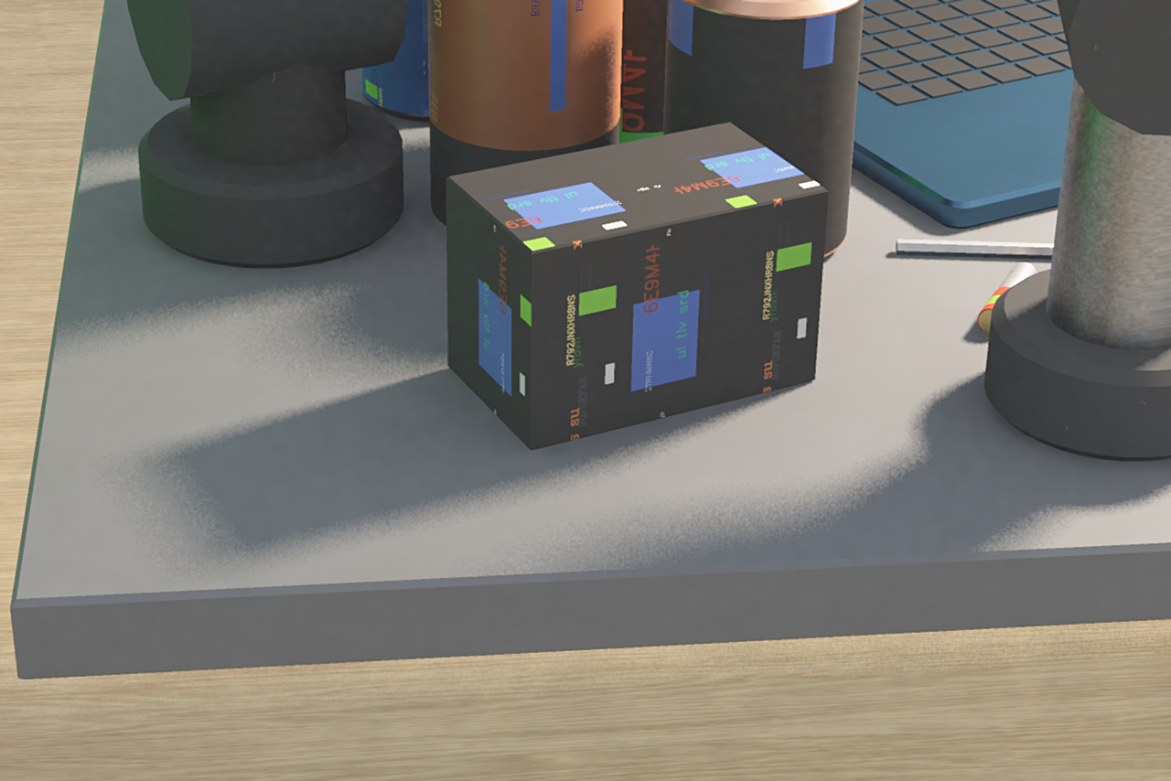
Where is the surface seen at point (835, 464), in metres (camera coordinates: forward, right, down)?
(0.831, 0.084, 0.025)

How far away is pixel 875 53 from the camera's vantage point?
44.38 inches

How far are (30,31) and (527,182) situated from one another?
2737mm

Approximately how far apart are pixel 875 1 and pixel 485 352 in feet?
1.364

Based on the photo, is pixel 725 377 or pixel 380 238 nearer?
pixel 725 377

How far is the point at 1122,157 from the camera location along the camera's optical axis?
0.802 meters

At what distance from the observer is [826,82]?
922mm

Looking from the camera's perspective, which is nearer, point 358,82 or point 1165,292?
point 1165,292

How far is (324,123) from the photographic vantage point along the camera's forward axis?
0.955 meters

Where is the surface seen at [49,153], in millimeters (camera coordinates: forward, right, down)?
(3079, -666, -295)

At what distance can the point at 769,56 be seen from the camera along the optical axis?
2.983 feet

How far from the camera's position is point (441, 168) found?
38.59 inches

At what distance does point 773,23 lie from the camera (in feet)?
2.963

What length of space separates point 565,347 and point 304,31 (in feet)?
0.604

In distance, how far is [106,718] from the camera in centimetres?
206.5

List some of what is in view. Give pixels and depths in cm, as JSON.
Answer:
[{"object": "box", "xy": [633, 282], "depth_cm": 82.3}]

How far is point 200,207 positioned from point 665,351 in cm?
20.7

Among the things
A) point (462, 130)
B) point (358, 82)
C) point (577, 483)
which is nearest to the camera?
point (577, 483)
